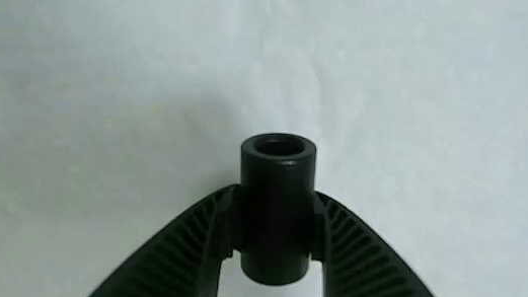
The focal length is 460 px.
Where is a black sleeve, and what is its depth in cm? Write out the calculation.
Pixel: (279, 188)
Endpoints: (279, 133), (279, 285)
Apparent span = 285 - 133 = 152 px
True span ~ 4.4 cm
Distance = focal length * true span / apparent span = 460 * 4.4 / 152 = 13.3 cm
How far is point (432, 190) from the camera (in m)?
0.155
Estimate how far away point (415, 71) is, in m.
0.149
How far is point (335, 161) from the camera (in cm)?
15.2
